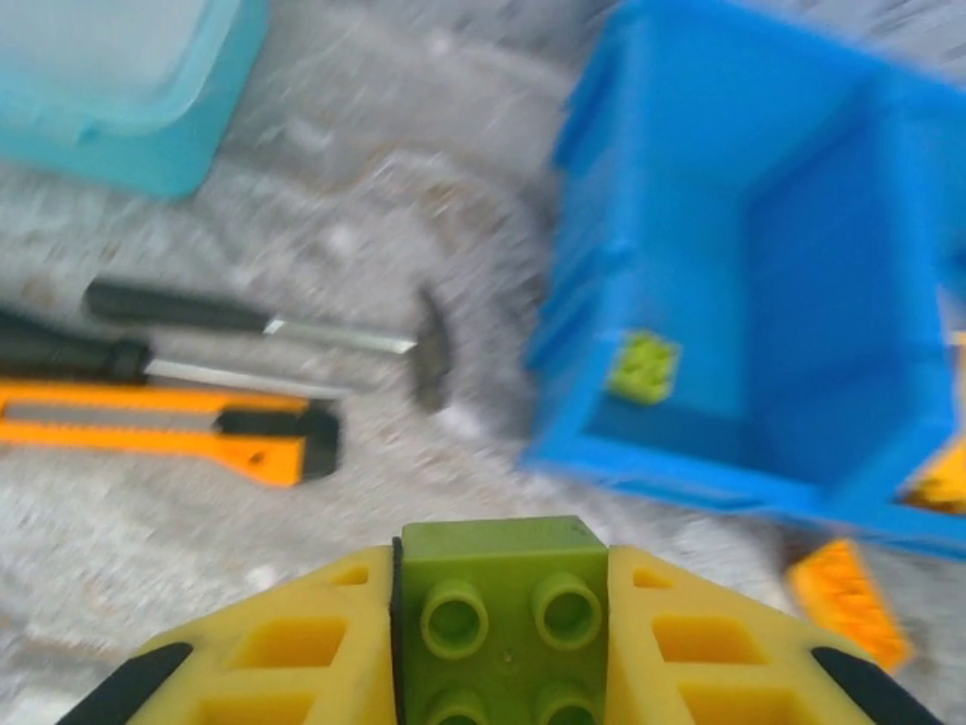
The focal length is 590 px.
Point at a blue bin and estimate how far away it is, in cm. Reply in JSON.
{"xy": [766, 177], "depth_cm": 37.7}
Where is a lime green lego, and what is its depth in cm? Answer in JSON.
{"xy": [504, 597], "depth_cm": 8.0}
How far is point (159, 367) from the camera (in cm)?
26.5
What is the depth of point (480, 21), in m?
0.39
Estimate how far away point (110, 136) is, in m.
0.24
